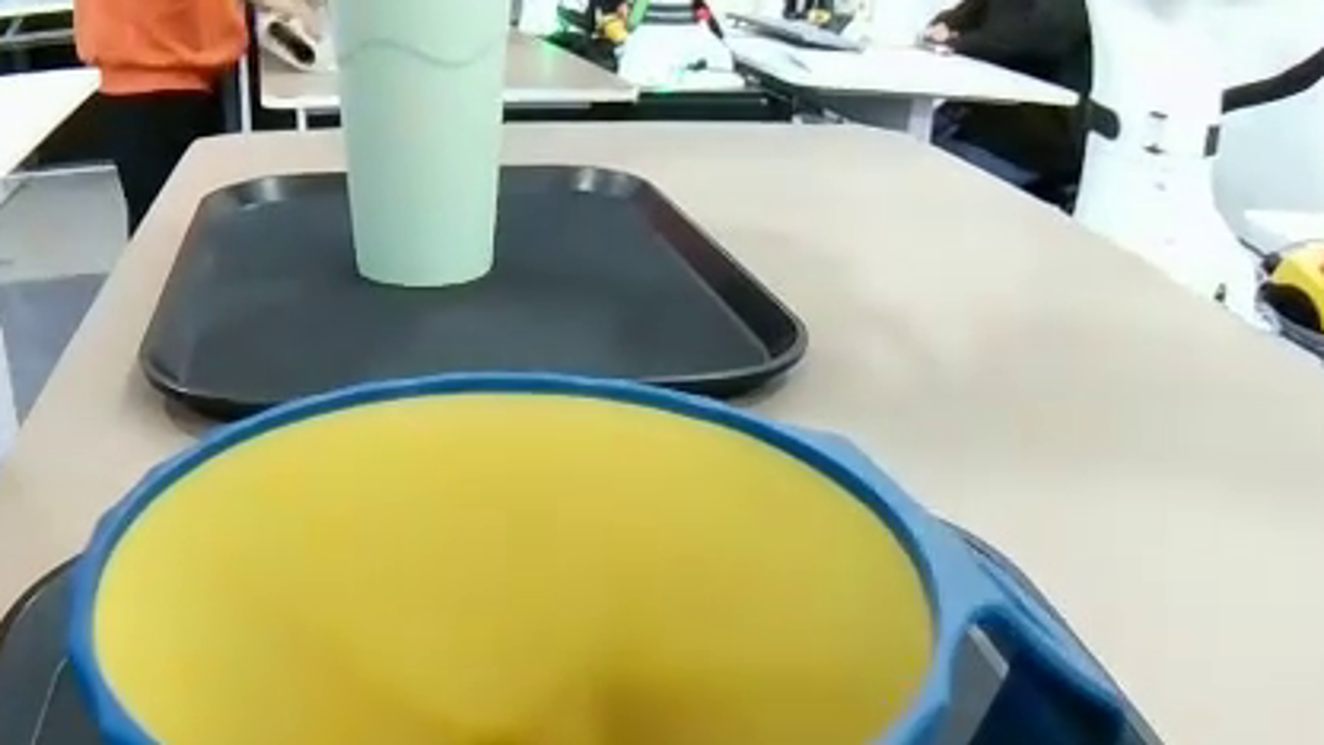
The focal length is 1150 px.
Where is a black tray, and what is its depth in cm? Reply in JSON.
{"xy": [609, 288], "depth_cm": 51.9}
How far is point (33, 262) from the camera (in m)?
3.211
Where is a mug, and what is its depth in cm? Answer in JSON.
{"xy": [523, 695], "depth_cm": 14.0}
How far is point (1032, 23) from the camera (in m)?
2.112
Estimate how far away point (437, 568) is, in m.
0.133
